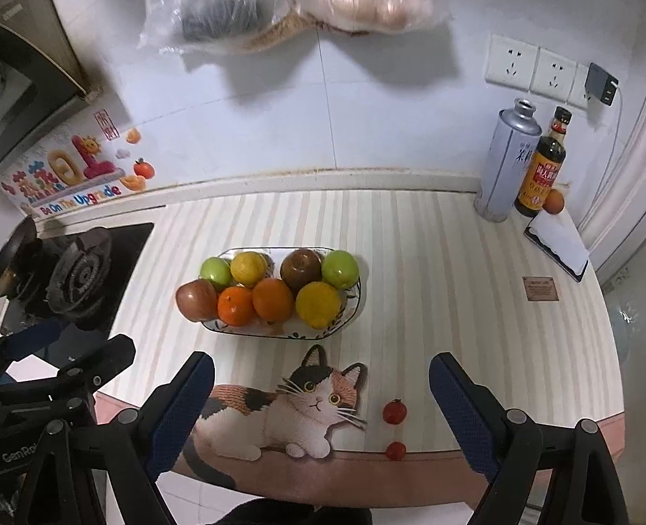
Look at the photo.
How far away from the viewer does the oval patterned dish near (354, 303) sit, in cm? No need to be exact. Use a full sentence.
The distance from the camera to the oval patterned dish near (354, 303) comes out to 42 cm.
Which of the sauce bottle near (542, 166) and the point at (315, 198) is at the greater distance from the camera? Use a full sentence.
Between the sauce bottle near (542, 166) and the point at (315, 198), the more distant from the lens is the point at (315, 198).
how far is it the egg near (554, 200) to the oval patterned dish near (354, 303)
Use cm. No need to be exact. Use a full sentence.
The egg near (554, 200) and the oval patterned dish near (354, 303) are 49 cm apart.
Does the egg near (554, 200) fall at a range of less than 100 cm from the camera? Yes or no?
yes
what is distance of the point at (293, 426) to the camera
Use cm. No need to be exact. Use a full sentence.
The camera is separated from the point at (293, 426) by 35 cm.
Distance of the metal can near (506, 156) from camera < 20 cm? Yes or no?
no
